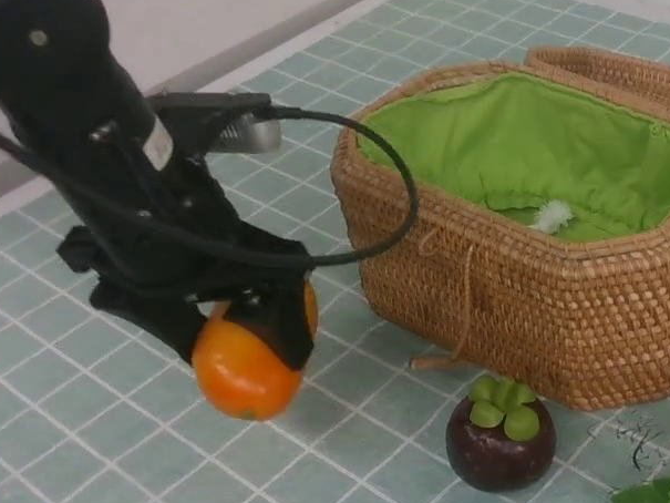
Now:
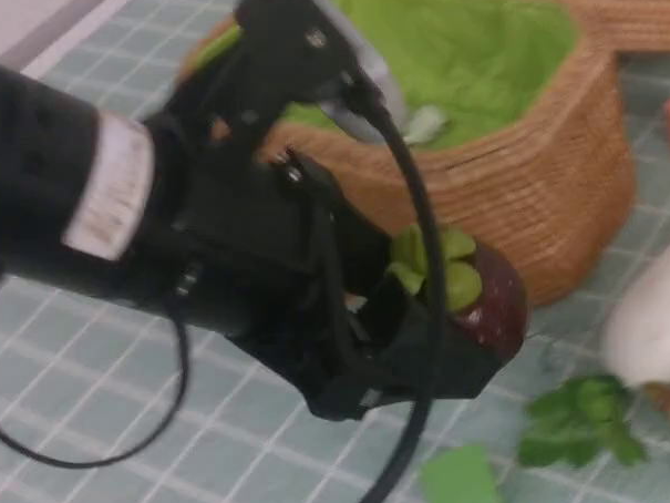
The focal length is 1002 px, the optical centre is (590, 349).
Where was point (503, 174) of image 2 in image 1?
[639, 277]
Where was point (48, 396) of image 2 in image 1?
[164, 392]
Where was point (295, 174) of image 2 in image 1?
moved
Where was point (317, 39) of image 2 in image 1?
moved
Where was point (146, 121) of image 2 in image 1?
moved
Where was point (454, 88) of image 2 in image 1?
[587, 189]
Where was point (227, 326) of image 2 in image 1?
moved
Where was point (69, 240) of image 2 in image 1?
moved
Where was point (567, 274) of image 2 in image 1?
out of view
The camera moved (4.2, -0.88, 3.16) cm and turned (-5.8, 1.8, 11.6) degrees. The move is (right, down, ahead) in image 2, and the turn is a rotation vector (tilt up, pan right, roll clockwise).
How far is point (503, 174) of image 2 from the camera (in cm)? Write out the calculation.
In image 1: (639, 277)
Lens distortion: small
Without the rotation = (639, 277) rotated by (5.8, -1.8, -11.6) degrees = (582, 169)
Shift in x = 582 − 503 = 79 px
Pixels from centre = 582 − 590 = -8 px
Depth = (focal length × move right − pixels from centre × move ahead) ÷ shift = (1002 × 4.2 − (-8) × 3.16) ÷ 79 = (4208.4 − (-25.28)) ÷ 79 = 4233.68 ÷ 79 = 53.6 cm
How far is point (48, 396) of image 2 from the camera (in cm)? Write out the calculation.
In image 1: (164, 392)
Lens distortion: small
Without the rotation = (164, 392) rotated by (5.8, -1.8, -11.6) degrees = (135, 380)
Shift in x = 135 − 48 = 87 px
Pixels from centre = 135 − 590 = -455 px
Depth = (focal length × move right − pixels from centre × move ahead) ÷ shift = (1002 × 4.2 − (-455) × 3.16) ÷ 87 = (4208.4 − (-1437.8)) ÷ 87 = 5646.2 ÷ 87 = 64.9 cm
